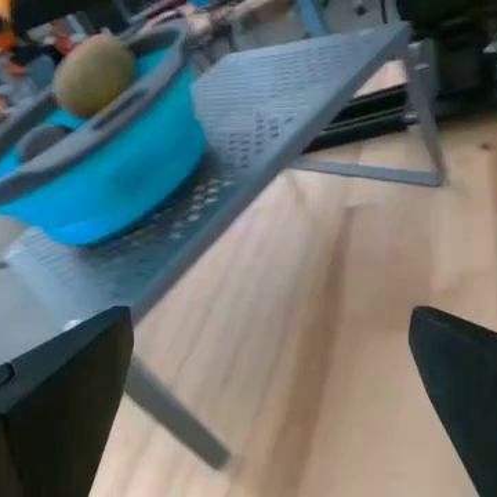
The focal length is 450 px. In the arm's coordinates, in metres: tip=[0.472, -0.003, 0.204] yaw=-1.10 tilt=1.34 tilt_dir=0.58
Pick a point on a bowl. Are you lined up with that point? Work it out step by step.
Bowl: at (113, 153)
Spot straight below the gripper: below the picture
Error right in the picture: about -0.077 m
Error up in the picture: about 0.157 m
Picture right, in the arm's axes = (cos(yaw), sin(yaw)) = (cos(-1.10), sin(-1.10)) = (0.454, -0.891)
Picture up, in the arm's axes = (-sin(yaw), cos(yaw)) = (0.891, 0.454)
Move = error right * picture right + error up * picture up = -0.077 * (0.454, -0.891) + 0.157 * (0.891, 0.454) = (0.105, 0.140) m
New position = tip + move = (0.472, -0.003) + (0.105, 0.140) = (0.577, 0.137) m
Length of the move = sqrt(0.105^2 + 0.140^2) = 0.175 m
Lined up (within 0.02 m)? 0.175 >= 0.02, so no
